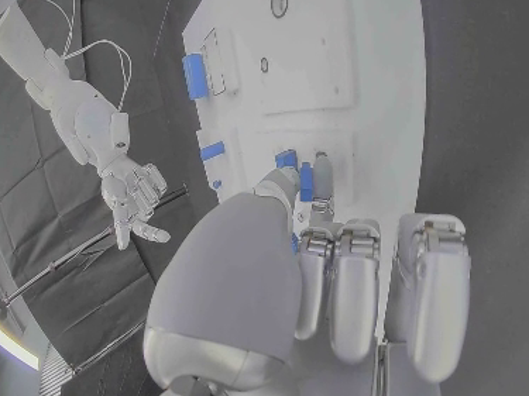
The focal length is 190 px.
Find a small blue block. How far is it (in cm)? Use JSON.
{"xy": [193, 64], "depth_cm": 26.1}
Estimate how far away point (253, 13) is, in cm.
15.9
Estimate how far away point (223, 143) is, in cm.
28.2
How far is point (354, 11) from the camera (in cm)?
9.9
